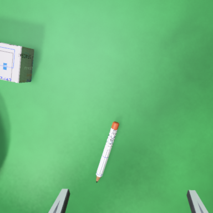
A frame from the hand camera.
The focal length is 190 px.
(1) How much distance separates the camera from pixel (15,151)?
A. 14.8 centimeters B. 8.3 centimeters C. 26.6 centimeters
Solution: C
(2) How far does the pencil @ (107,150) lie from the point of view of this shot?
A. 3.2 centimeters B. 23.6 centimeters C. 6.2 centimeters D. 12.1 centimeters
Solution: B
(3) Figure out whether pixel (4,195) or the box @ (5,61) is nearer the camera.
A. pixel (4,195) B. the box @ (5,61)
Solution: B
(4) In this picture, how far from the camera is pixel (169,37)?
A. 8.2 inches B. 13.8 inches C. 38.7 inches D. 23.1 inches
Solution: A
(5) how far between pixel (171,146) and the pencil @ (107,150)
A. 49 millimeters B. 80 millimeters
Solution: B
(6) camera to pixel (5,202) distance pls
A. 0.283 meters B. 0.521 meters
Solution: A
